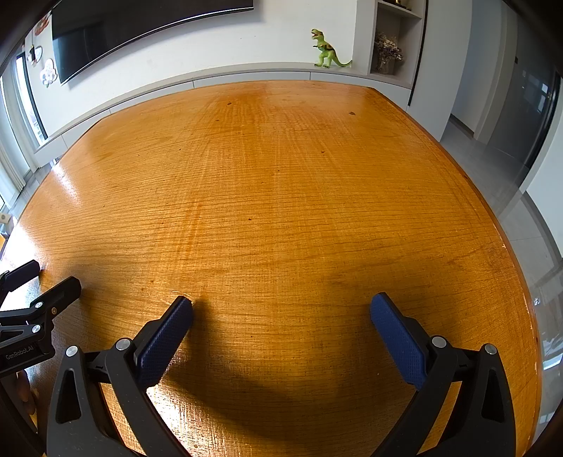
- Depth reading at the grey low cabinet at pixel (246, 75)? A rough figure will do.
- The depth of the grey low cabinet at pixel (246, 75) is 0.90 m.
- Depth reading at the spot at (235, 194)? A rough figure will do.
- The depth of the spot at (235, 194) is 0.17 m.
- Depth reading at the spot at (127, 298)? A rough figure will do.
- The depth of the spot at (127, 298) is 0.11 m.
- Depth reading at the spot at (282, 315)? A rough figure will do.
- The depth of the spot at (282, 315) is 0.11 m.
- Depth reading at the spot at (120, 293)? A rough figure will do.
- The depth of the spot at (120, 293) is 0.11 m.
- Depth reading at the spot at (359, 225)? A rough figure will do.
- The depth of the spot at (359, 225) is 0.15 m.
- Compute the norm of the vector from the spot at (282, 315) to the grey low cabinet at pixel (246, 75). A rough figure will do.
- A straight line from the spot at (282, 315) to the grey low cabinet at pixel (246, 75) would be 1.21 m long.
